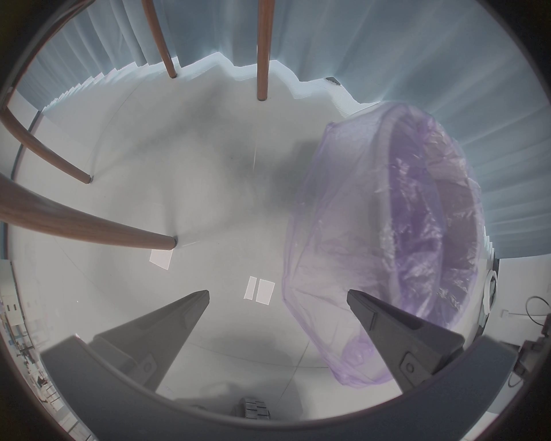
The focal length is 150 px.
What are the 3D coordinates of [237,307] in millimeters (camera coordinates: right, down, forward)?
(-76, 175, 270)

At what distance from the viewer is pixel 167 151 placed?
289 mm

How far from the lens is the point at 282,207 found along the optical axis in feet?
1.016

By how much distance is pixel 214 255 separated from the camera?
27.8cm

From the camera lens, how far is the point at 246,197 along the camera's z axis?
0.302 metres

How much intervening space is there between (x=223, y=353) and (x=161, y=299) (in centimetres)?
17.9

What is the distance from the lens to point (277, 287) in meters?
0.288

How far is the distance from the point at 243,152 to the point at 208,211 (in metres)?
0.150

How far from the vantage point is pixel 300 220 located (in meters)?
0.312

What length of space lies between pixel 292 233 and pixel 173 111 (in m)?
0.457

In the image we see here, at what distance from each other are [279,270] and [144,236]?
0.805ft

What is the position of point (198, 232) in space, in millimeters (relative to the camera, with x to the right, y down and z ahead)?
(-154, 24, 279)

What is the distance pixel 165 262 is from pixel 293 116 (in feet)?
1.532

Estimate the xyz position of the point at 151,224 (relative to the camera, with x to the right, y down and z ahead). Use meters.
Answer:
(-0.269, 0.009, 0.265)

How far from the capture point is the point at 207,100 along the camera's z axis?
1.044ft

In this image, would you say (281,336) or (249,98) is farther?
(249,98)

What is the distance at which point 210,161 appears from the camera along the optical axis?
0.986ft

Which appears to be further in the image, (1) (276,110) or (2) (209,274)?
(1) (276,110)

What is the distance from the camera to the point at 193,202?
28.5 cm

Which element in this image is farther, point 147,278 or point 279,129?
point 279,129
